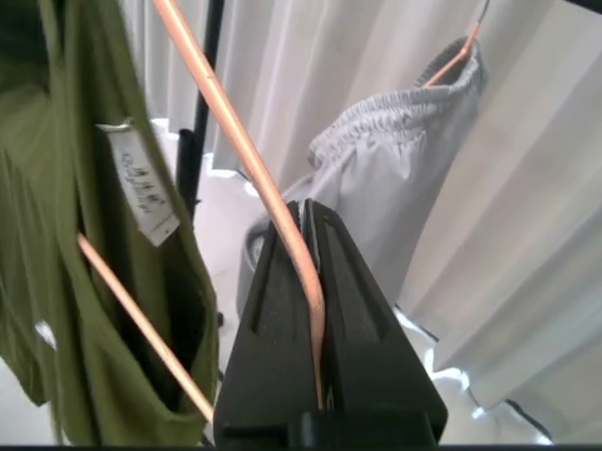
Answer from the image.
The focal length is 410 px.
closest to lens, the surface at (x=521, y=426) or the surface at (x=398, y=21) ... The surface at (x=398, y=21)
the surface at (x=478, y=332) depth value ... 1.23 m
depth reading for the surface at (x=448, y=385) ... 1.36 m
